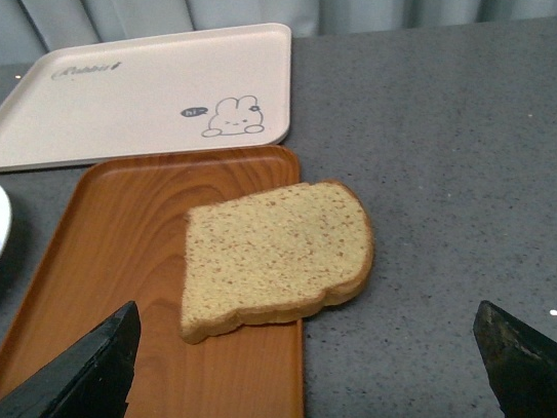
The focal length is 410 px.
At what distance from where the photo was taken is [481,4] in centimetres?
55.0

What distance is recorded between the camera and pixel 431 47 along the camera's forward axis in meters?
0.508

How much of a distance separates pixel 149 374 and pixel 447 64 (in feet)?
1.474

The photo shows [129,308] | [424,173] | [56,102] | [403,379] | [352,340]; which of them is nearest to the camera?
[129,308]

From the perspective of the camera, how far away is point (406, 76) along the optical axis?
47.3cm

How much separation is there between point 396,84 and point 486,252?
0.771 feet

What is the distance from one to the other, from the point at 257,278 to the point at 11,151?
1.234 ft

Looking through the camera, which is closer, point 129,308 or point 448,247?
point 129,308

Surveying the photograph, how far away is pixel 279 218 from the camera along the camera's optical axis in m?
0.308

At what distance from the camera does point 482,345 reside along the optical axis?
0.097m

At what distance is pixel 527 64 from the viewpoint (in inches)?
18.16

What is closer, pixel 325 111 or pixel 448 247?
pixel 448 247

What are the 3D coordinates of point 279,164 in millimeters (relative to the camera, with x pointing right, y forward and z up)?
(1, 393, 42)

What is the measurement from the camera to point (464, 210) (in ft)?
1.098

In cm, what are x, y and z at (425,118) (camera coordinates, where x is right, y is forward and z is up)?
(14.8, 41.8, 9.1)

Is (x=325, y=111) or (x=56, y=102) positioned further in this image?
(x=56, y=102)

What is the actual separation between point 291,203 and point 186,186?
12.5cm

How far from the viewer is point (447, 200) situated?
343mm

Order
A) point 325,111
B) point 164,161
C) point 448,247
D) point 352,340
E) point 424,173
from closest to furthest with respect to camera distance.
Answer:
point 352,340
point 448,247
point 424,173
point 164,161
point 325,111

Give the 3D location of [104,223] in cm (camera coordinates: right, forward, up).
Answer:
(-16.0, 36.9, -1.3)

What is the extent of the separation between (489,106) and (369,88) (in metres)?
0.124

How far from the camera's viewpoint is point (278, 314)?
26.2 centimetres

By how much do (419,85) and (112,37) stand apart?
448 mm
